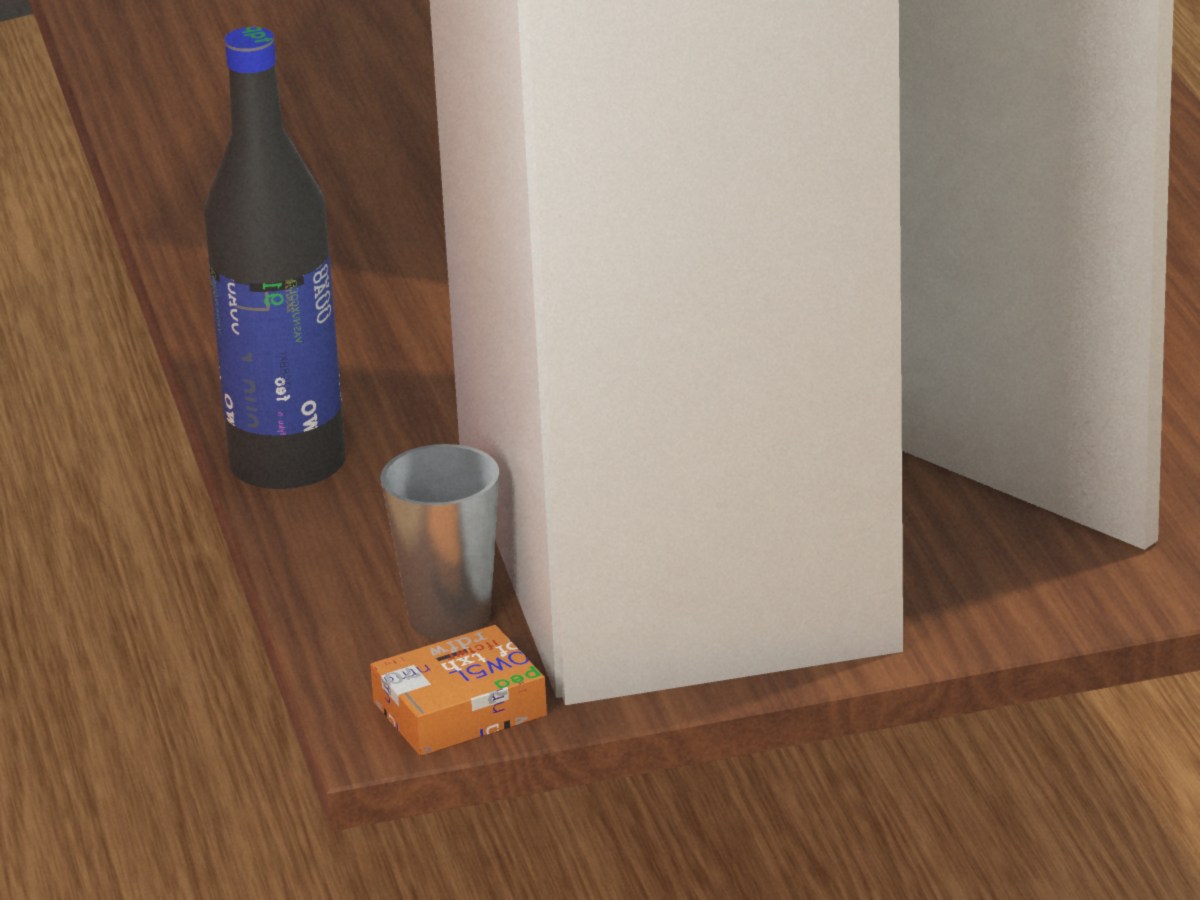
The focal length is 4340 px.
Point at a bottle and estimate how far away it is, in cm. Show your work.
Pixel: (271, 288)
Edges: (249, 27), (288, 488)
Span in pixels = sqrt((288 - 249)^2 + (488 - 27)^2) = 463 px
True span: about 30.7 cm
Depth = focal length * true span / span in pixels = 4340 * 30.7 / 463 = 287.8 cm
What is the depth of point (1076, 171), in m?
2.580
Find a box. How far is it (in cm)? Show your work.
Pixel: (458, 689)
Edges: (384, 713), (534, 666)
Span in pixels = sqrt((534 - 384)^2 + (713 - 666)^2) = 157 px
True span: about 9.2 cm
Depth = focal length * true span / span in pixels = 4340 * 9.2 / 157 = 254.3 cm
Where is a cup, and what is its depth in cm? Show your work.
Pixel: (444, 535)
Edges: (440, 444), (440, 639)
Span in pixels = 639 - 444 = 195 px
True span: about 11.8 cm
Depth = focal length * true span / span in pixels = 4340 * 11.8 / 195 = 262.6 cm
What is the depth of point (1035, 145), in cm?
259.5
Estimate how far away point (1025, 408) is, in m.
2.692
